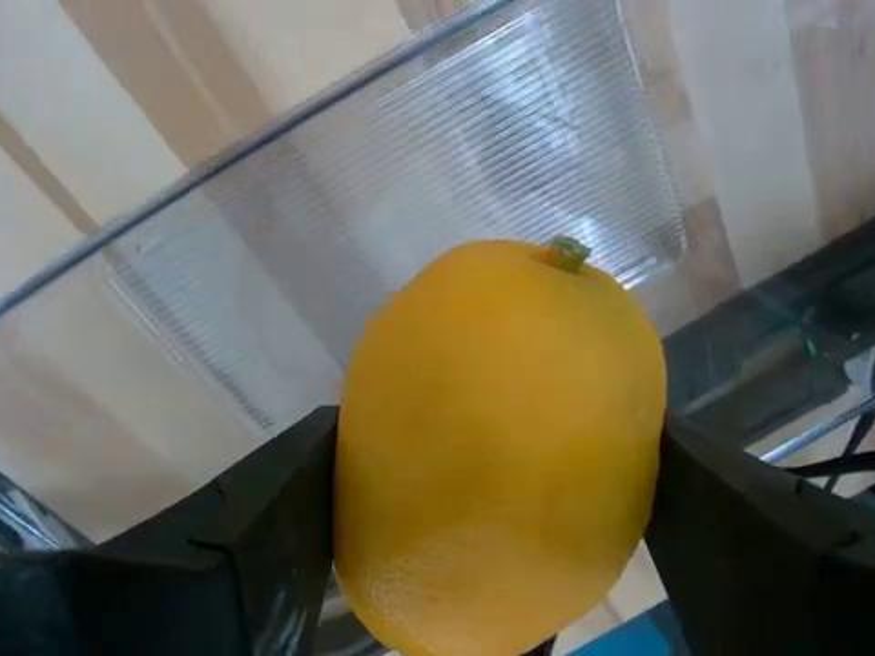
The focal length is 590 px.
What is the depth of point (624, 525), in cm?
8.9
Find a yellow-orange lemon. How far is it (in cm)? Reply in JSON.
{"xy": [498, 449], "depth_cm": 8.1}
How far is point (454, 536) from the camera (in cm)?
8.5
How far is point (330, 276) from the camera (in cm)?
22.5
